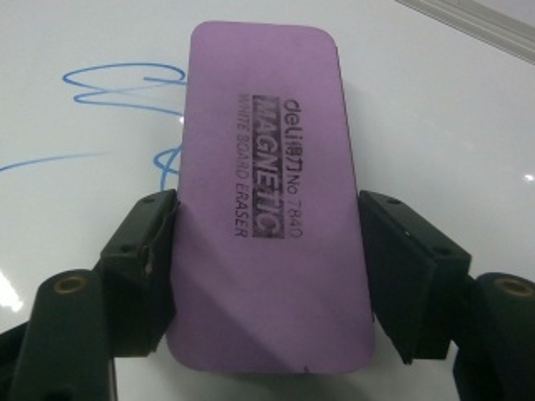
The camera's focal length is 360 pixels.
(1) Horizontal direction for moving the whiteboard at 30,134 to the purple eraser? (left/right)
Solution: Right.
(2) To get the whiteboard at 30,134 over to the purple eraser, would it have to move closer to the camera or farther from the camera?
Solution: Closer.
(3) Is the purple eraser narrower than 6 centimetres or not?
Solution: Yes.
(4) In this photo, which way must the whiteboard at 30,134 travel vertically to reach the purple eraser: up or down?
Solution: Down.
